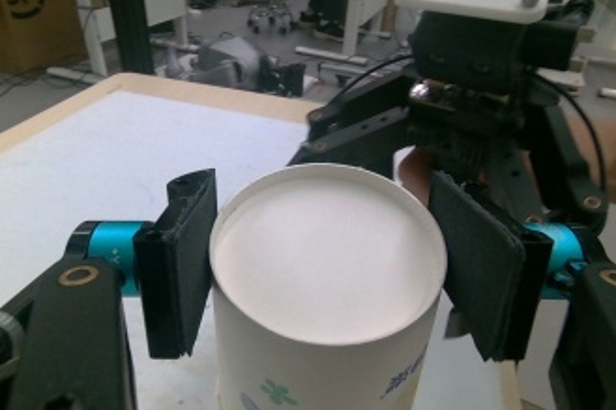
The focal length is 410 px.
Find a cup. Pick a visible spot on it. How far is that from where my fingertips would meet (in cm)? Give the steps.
Where the fingertips would meet: pixel (321, 223), depth ≈ 11.4 cm
Cup: pixel (324, 253), depth ≈ 9.1 cm
Ahead = object depth - fingertip depth = 9.1 - 11.4 = -2.3 cm
Right of the fingertips ≈ -0.1 cm
Down from the fingertips ≈ 0.5 cm
Total distance = √(ahead² + right² + down²) = √((-2.3)² + (-0.1)² + 0.5²) = 2.4 cm
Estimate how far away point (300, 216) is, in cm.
9.9
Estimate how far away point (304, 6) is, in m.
3.449
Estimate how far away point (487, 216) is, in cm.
8.1
